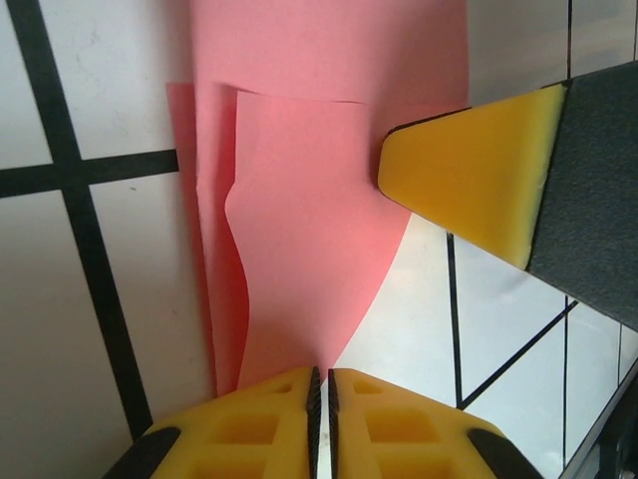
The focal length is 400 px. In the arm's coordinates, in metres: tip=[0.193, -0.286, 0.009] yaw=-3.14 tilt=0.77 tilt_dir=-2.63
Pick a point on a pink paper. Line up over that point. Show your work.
Pink paper: pixel (377, 52)
Spot straight below the gripper: (313, 380)
Gap right in the picture ≈ 0.019 m
Gap up in the picture ≈ 0.081 m
Picture right, in the arm's axes = (cos(yaw), sin(yaw)) = (cos(-3.14), sin(-3.14)) = (-1.000, -0.002)
Picture up, in the arm's axes = (-sin(yaw), cos(yaw)) = (0.002, -1.000)
Move = gap right * picture right + gap up * picture up = 0.019 * (-1.000, -0.002) + 0.081 * (0.002, -1.000) = (-0.019, -0.081) m
Target = tip + move = (0.193, -0.286) + (-0.019, -0.081) = (0.174, -0.367) m
Distance to move = sqrt((-0.019)^2 + (-0.081)^2) = 0.083 m
Lined up to begin with (within 0.02 m)? 0.083 >= 0.02, so no
